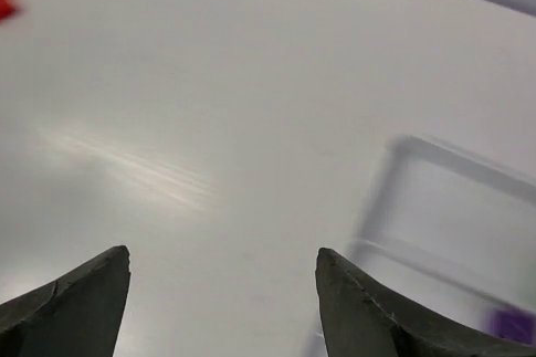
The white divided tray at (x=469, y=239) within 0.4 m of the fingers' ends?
Yes.
